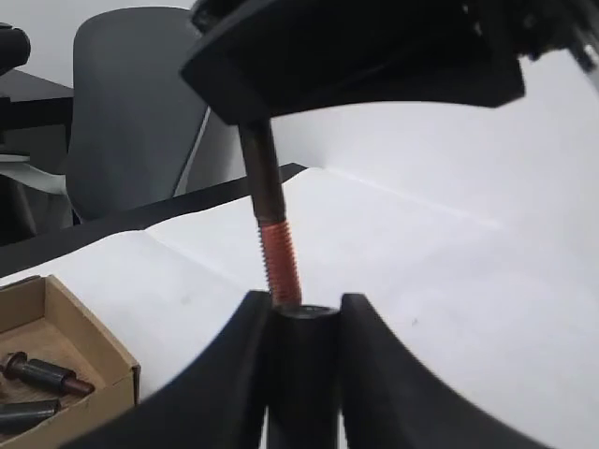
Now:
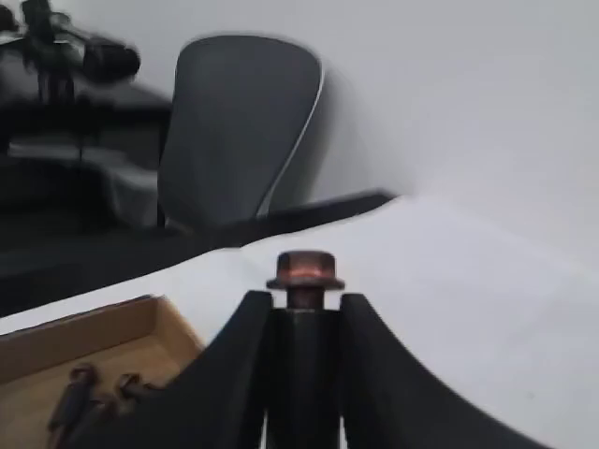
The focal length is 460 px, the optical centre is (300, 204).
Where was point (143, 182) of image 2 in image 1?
[50, 180]
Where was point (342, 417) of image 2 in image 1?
on the gripper
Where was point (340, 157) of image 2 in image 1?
hidden
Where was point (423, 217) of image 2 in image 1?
[331, 186]
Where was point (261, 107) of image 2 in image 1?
[165, 90]
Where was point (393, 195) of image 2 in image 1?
[302, 169]
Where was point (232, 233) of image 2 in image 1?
[136, 215]
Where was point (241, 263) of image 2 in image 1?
[144, 242]
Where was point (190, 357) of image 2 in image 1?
[82, 332]
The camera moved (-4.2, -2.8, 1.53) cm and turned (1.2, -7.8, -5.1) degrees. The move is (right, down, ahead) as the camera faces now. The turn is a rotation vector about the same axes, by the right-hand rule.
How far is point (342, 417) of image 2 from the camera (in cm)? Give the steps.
Same point in image 1: it moves with the camera, so can't triangulate
Depth by eye ≈ 10.8 cm
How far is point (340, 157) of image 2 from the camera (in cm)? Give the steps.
Same point in image 1: hidden, so can't triangulate
Depth by eye ≈ 95.9 cm
